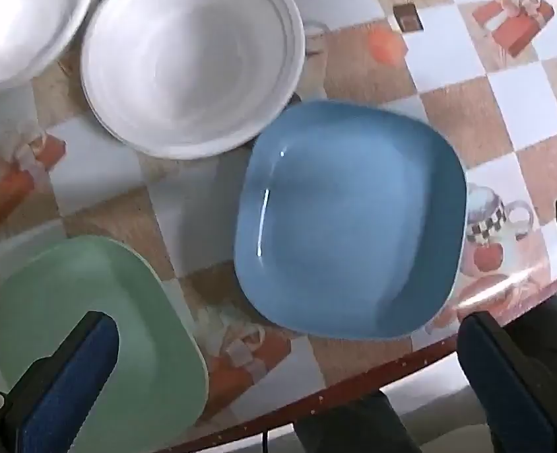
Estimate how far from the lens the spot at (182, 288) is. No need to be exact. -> 28 centimetres
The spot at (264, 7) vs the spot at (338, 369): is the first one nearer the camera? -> yep
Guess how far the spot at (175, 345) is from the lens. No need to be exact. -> 27 centimetres
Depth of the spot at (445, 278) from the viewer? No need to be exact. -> 26 centimetres
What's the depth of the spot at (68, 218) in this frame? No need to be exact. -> 28 centimetres
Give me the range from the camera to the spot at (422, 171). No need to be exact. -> 28 centimetres
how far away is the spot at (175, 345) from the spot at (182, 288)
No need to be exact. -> 4 centimetres
